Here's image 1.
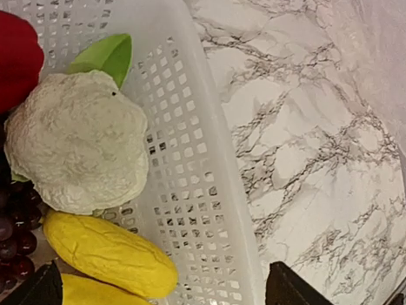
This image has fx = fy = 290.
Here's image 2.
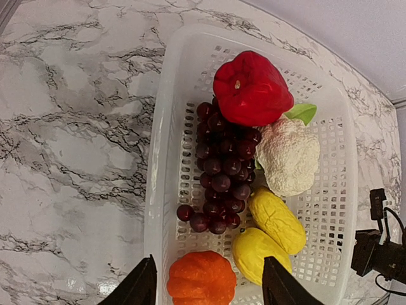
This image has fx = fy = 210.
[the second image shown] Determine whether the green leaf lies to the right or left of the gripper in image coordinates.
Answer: right
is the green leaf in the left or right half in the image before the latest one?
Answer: left
